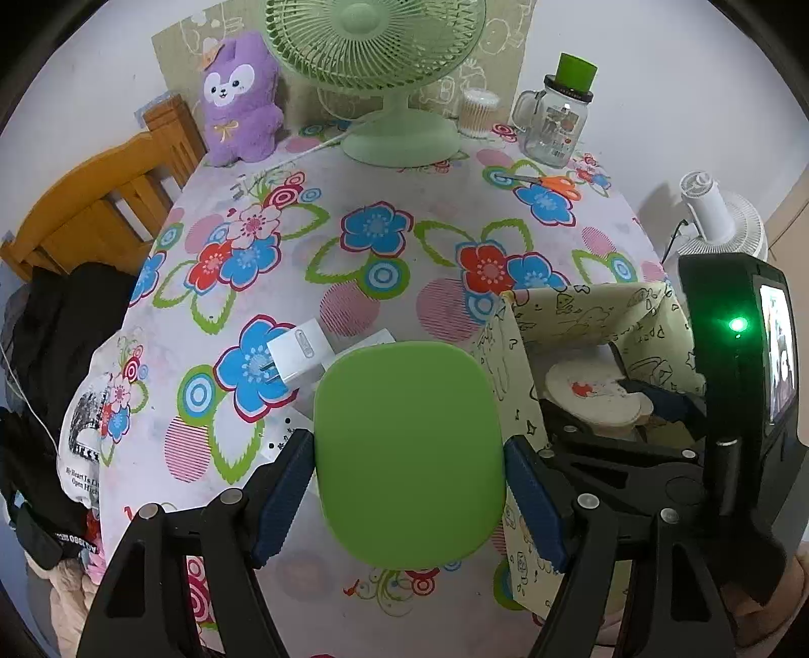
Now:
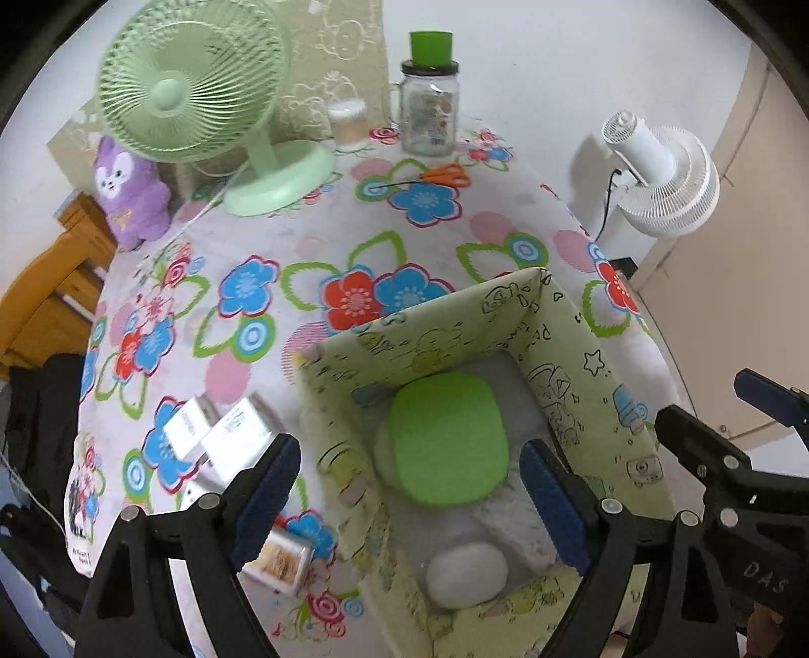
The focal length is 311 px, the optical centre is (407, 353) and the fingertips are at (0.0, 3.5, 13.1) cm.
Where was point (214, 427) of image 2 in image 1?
[343, 353]
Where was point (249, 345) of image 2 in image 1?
[378, 283]
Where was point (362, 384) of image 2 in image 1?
[524, 339]
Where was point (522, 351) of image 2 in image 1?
[630, 345]
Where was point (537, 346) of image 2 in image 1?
[649, 342]
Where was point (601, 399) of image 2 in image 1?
[694, 388]
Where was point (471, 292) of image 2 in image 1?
[624, 286]
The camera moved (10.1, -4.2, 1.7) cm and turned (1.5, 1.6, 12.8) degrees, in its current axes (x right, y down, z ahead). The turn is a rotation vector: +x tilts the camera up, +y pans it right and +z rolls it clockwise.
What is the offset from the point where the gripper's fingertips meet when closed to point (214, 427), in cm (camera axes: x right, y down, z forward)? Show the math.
Same point in image 1: (343, 353)
Lens distortion: too large to triangulate
Depth by eye ≈ 20.7 cm
Right of the camera ≈ -15.2 cm
Down from the camera ≈ 5.8 cm
Offset = (right, down, depth) - fingertips = (-15.2, 5.8, 20.7) - (0.0, 3.5, 13.1) = (-15.2, 2.3, 7.6) cm
Between the fingers? no
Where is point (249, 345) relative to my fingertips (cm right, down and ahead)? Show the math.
Same point in image 1: (378, 283)
Lens distortion: too large to triangulate
Depth by eye ≈ 26.5 cm
Right of the camera ≈ -14.8 cm
Down from the camera ≈ -0.8 cm
Offset = (right, down, depth) - fingertips = (-14.8, -0.8, 26.5) - (0.0, 3.5, 13.1) = (-14.8, -4.3, 13.4) cm
Between the fingers? no
